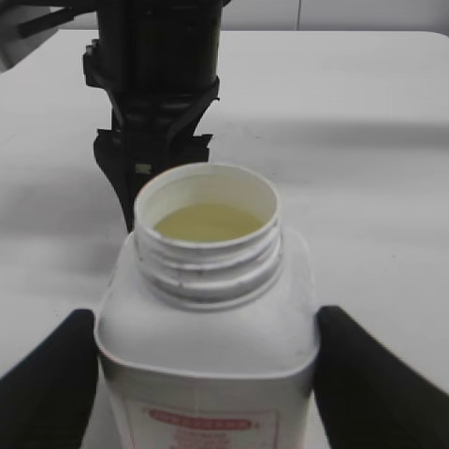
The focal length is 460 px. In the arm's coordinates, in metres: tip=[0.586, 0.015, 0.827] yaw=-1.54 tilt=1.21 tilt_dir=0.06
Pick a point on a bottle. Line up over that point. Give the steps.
Bottle: at (207, 319)
Where the gripper would land: (206, 345)
Offset right in the picture: about 0.001 m
Offset up in the picture: about -0.005 m (measured in the arm's xy plane; from this camera angle, the point appears above the landing spot)
Picture right, in the arm's axes = (cos(yaw), sin(yaw)) = (cos(-1.54), sin(-1.54)) = (0.031, -1.000)
Picture up, in the arm's axes = (-sin(yaw), cos(yaw)) = (1.000, 0.031)
Move = offset right * picture right + offset up * picture up = 0.001 * (0.031, -1.000) + (-0.005) * (1.000, 0.031) = (-0.005, -0.001) m
Goal = tip + move = (0.586, 0.015) + (-0.005, -0.001) = (0.581, 0.014) m
Length of the move = sqrt((-0.005)^2 + (-0.001)^2) = 0.005 m
Lined up before the move (within 0.02 m)? 0.005 < 0.02, so yes
